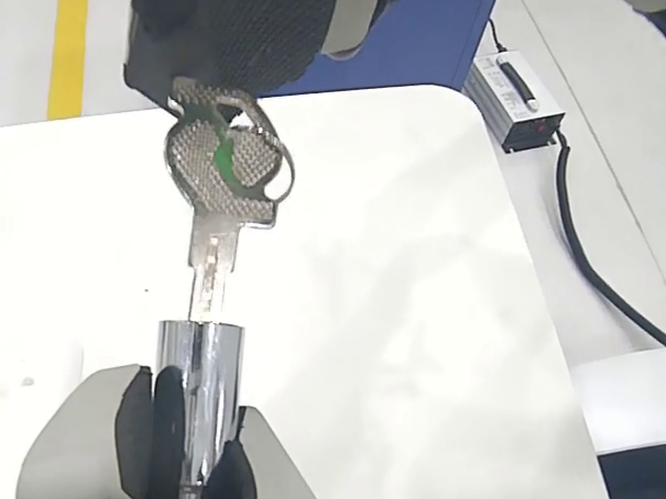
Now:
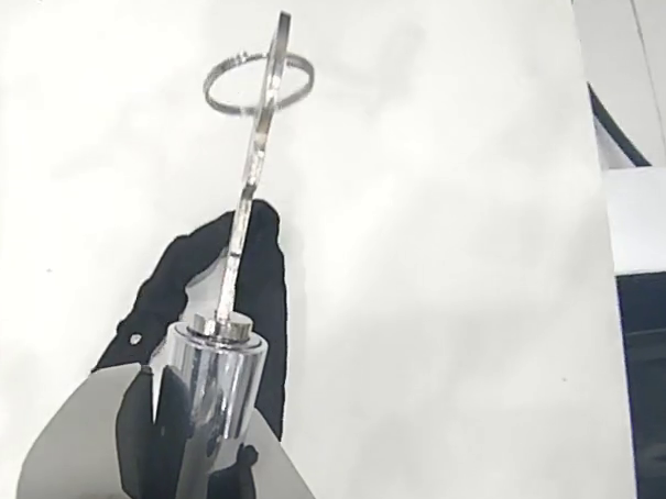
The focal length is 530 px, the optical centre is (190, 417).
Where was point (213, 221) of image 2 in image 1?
hidden
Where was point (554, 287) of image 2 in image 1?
[546, 477]
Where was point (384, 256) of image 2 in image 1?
[402, 459]
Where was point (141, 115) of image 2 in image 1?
hidden
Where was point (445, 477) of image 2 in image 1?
out of view
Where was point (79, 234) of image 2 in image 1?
hidden
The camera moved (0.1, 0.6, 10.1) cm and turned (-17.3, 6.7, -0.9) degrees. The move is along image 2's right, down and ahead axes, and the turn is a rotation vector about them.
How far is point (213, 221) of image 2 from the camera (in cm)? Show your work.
Same point in image 1: hidden, so can't triangulate
Estimated depth ≈ 29.4 cm
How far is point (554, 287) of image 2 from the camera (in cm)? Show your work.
Same point in image 1: (546, 477)
Lens distortion: too large to triangulate
Estimated depth ≈ 30.4 cm
